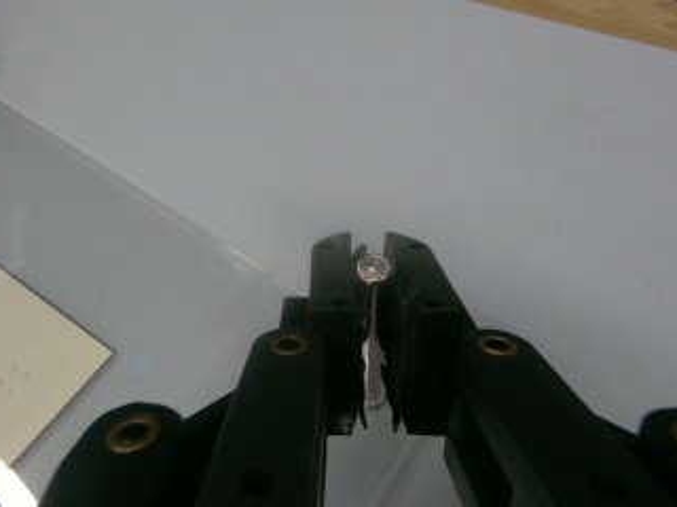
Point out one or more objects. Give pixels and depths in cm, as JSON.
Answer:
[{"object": "post", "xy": [373, 267], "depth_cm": 9.7}]

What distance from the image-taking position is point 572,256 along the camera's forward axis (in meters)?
0.16

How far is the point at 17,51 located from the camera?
0.870 ft

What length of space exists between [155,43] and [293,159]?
0.13 metres

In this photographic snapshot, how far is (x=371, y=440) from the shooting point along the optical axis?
0.411 ft

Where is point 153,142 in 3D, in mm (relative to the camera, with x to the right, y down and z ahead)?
(-84, -51, 206)

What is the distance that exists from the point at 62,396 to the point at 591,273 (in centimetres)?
17.2

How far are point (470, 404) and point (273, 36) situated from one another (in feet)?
0.78

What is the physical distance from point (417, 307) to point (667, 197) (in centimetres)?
14.2

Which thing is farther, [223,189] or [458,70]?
[458,70]

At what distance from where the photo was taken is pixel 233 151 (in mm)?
199

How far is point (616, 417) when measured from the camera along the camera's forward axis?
0.412ft

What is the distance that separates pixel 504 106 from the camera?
0.20m

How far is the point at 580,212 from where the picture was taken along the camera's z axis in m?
0.17

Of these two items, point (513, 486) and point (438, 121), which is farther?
point (438, 121)

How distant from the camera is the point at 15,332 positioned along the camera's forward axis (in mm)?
152

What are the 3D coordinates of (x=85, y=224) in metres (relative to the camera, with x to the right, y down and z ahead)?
(-0.101, -0.011, 0.179)

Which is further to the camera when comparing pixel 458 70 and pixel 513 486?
pixel 458 70
